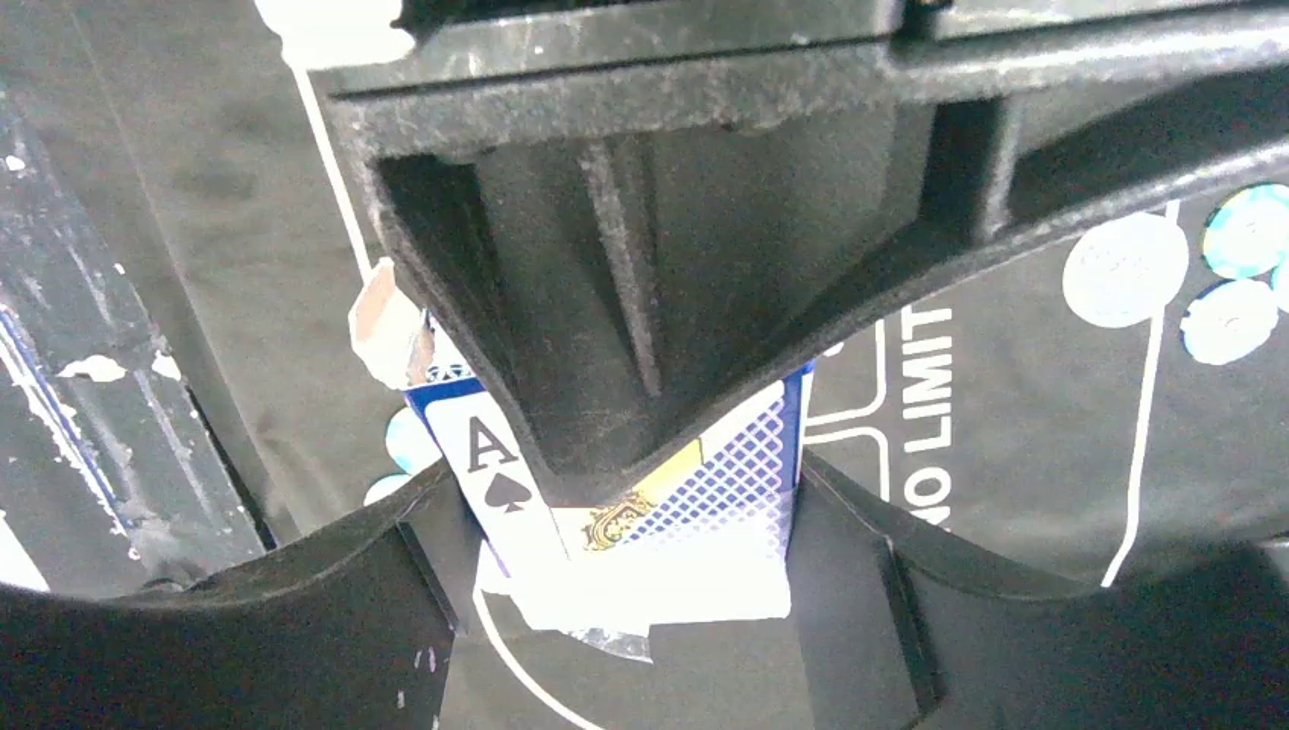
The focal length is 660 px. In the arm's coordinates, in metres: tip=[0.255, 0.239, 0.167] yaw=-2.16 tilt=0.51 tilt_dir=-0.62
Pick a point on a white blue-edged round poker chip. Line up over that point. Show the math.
White blue-edged round poker chip: at (1233, 315)
Spot straight below the gripper: (637, 456)
Gap right in the image ≈ 0.271 m
Gap up in the image ≈ -0.010 m, ignoring height (the point only appears above the landing spot because of the viewpoint)
Image right, in the arm's axes = (cos(yaw), sin(yaw)) = (cos(-2.16), sin(-2.16)) = (-0.556, -0.831)
Image up, in the arm's axes = (-sin(yaw), cos(yaw)) = (0.831, -0.556)
Move = gap right · image right + gap up · image up = 0.271 · (-0.556, -0.831) + (-0.010) · (0.831, -0.556) = (-0.159, -0.220) m
Goal = tip + move = (0.255, 0.239) + (-0.159, -0.220) = (0.096, 0.019) m
Length of the move = √((-0.159)² + (-0.220)²) = 0.271 m
Lined up to begin with (within 0.02 m)? 0.271 ≥ 0.02, so no
